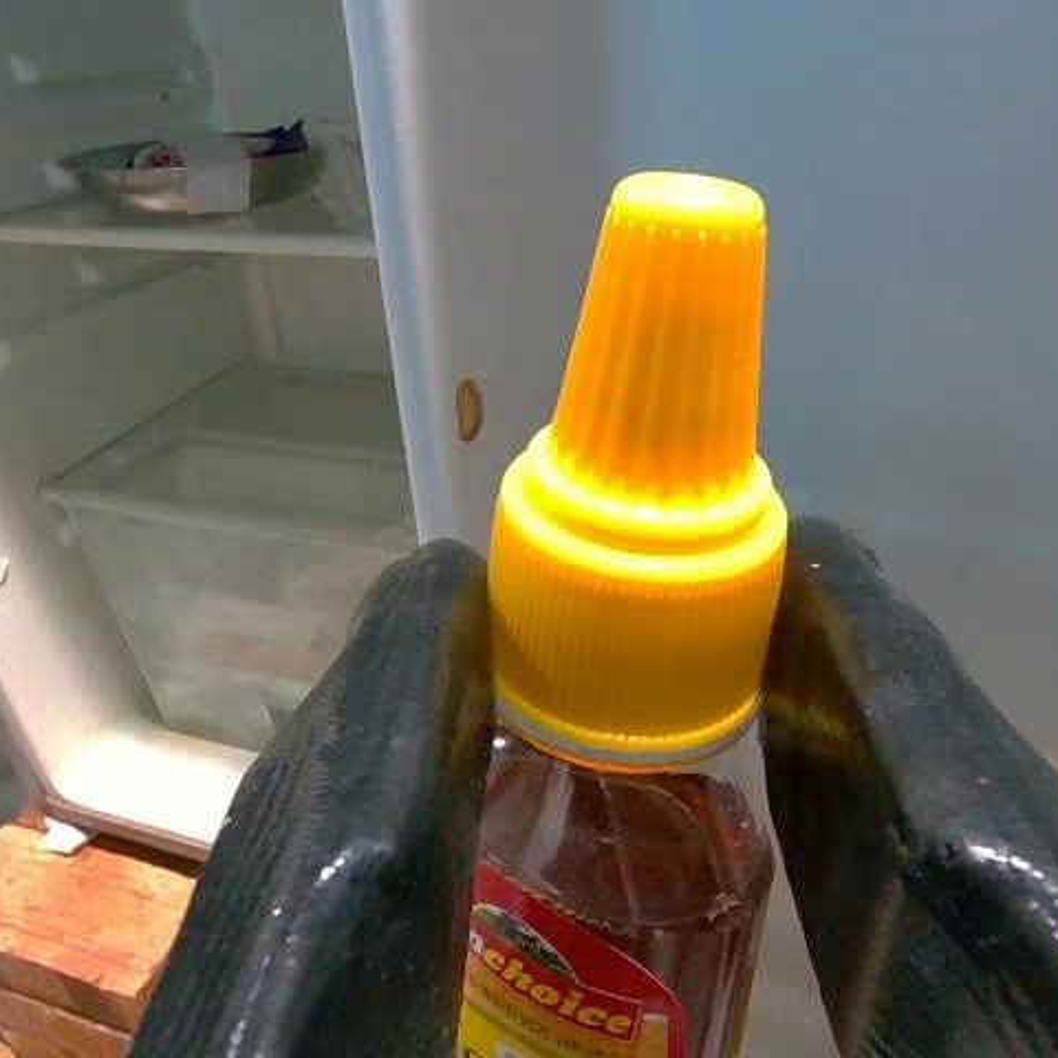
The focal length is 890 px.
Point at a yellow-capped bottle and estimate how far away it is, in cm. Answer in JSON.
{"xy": [624, 876], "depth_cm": 8.8}
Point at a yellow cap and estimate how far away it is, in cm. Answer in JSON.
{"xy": [638, 541], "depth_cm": 7.2}
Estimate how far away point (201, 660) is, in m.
0.668
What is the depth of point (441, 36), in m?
0.167
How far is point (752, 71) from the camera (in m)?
0.192
